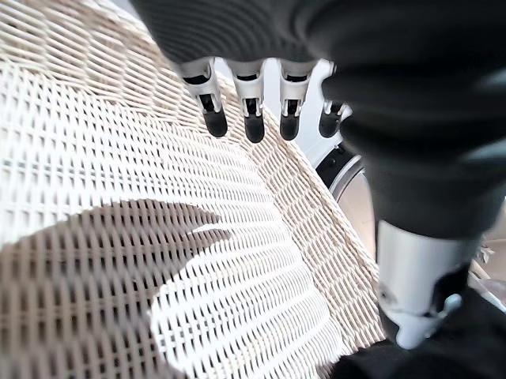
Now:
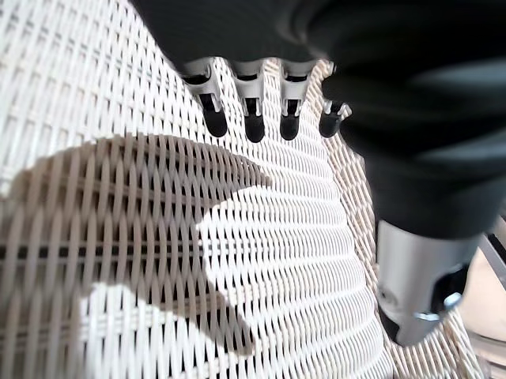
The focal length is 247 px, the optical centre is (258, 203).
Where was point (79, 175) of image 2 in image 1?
[19, 307]
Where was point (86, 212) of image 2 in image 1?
[34, 348]
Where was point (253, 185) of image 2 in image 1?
[208, 251]
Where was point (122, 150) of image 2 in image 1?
[64, 261]
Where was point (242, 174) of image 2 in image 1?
[195, 243]
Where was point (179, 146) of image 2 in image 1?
[126, 235]
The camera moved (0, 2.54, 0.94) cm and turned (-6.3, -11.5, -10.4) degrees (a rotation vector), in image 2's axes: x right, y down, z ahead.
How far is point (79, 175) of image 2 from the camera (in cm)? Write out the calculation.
In image 1: (19, 307)
Lens distortion: small
Corrected for the turn = (19, 307) rotated by (6.3, 11.5, 10.4) degrees = (96, 231)
Disparity in y = 231 - 175 = 56 px
Pixels from centre = 231 - 203 = 28 px
Depth = (focal length · move down - pixels from centre · move ahead) / disparity = (247 · 2.54 - 28 · 0.94) / 56 = (627.38 - 26.32) / 56 = 601.06 / 56 = 10.7 cm
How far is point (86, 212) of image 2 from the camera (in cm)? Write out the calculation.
In image 1: (34, 348)
Lens distortion: small
Corrected for the turn = (34, 348) rotated by (6.3, 11.5, 10.4) degrees = (103, 266)
Disparity in y = 266 - 212 = 54 px
Pixels from centre = 266 - 203 = 63 px
Depth = (focal length · move down - pixels from centre · move ahead) / disparity = (247 · 2.54 - 63 · 0.94) / 54 = (627.38 - 59.22) / 54 = 568.16 / 54 = 10.5 cm
